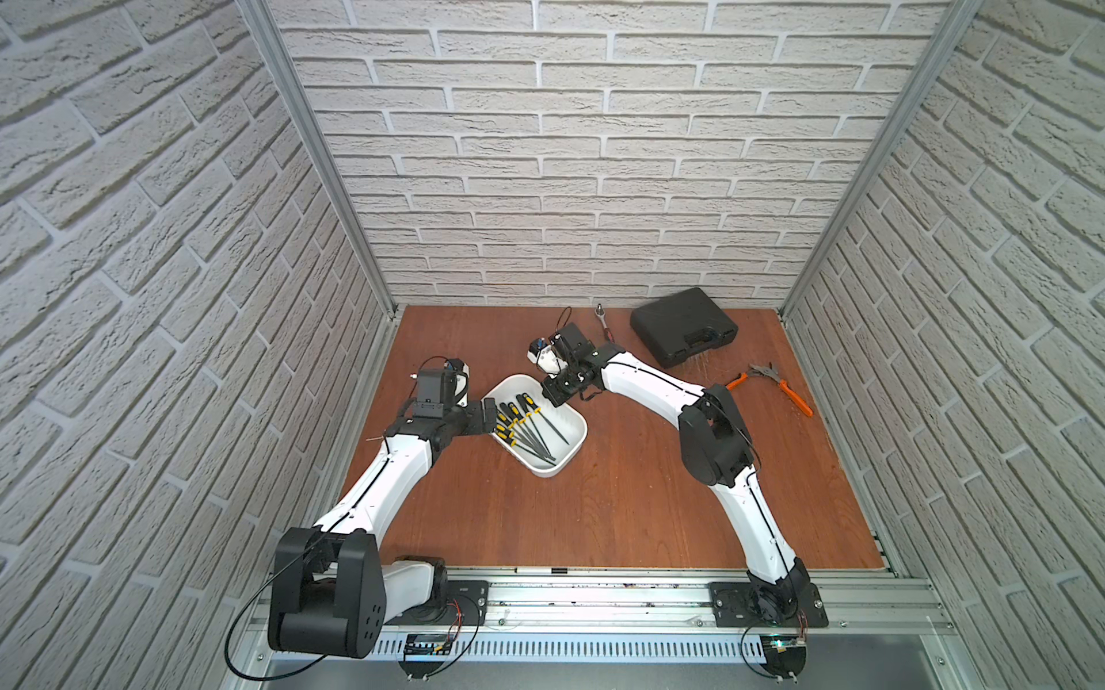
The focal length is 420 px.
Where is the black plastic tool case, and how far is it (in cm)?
(675, 329), 113.9 cm
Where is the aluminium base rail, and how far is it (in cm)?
(602, 620), 75.2 cm
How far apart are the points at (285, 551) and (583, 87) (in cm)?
87.3
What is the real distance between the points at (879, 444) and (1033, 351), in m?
0.365
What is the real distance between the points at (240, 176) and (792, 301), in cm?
131.1
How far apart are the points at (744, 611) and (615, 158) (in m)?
0.934
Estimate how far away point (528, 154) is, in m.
0.919
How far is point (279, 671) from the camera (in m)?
0.716
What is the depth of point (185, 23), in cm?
58.8
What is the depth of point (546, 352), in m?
0.903
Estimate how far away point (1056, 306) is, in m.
0.571
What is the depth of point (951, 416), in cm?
73.4
